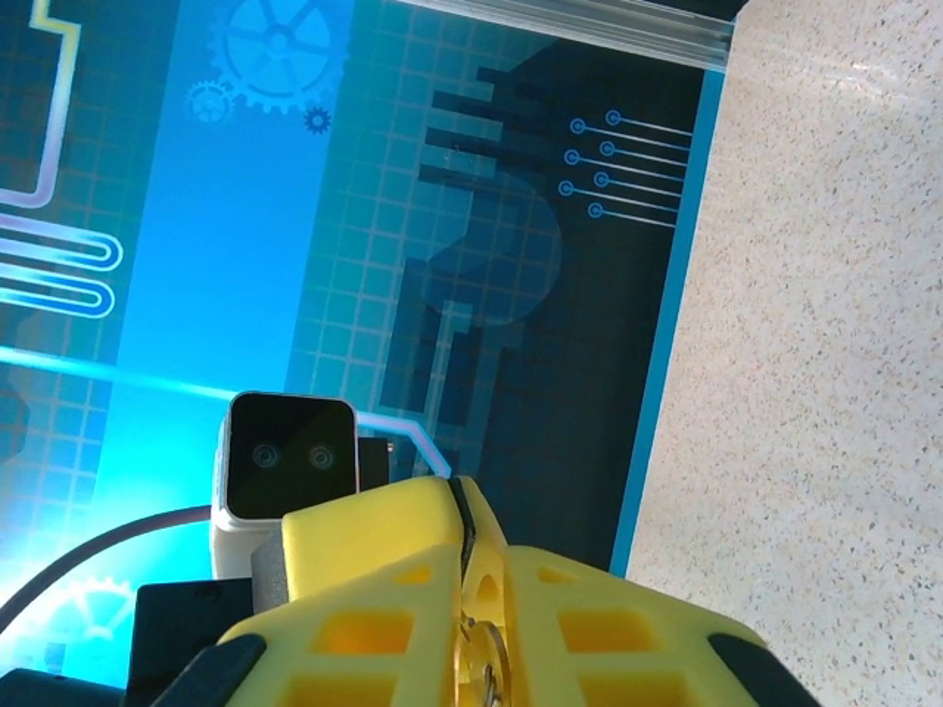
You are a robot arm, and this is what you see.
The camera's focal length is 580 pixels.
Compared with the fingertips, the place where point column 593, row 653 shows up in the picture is lower.
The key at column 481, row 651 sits 25 millimetres from the gripper's fingertips.
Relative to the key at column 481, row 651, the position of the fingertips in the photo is higher.
